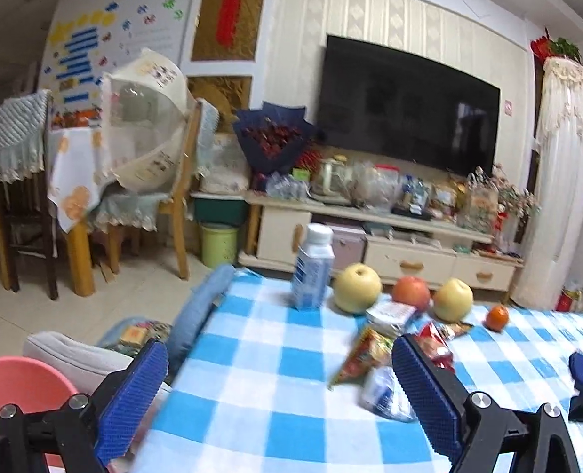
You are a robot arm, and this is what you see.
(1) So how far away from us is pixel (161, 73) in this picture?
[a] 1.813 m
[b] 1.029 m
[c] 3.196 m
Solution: [b]
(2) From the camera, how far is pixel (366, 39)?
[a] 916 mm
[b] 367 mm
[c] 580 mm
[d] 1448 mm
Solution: [d]
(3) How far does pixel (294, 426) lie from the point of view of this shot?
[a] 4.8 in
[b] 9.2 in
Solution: [b]
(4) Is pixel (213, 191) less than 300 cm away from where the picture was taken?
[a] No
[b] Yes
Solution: [b]
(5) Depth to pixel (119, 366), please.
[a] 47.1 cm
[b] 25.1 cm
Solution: [b]
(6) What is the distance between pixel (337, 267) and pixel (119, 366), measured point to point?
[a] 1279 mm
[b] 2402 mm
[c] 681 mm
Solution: [a]
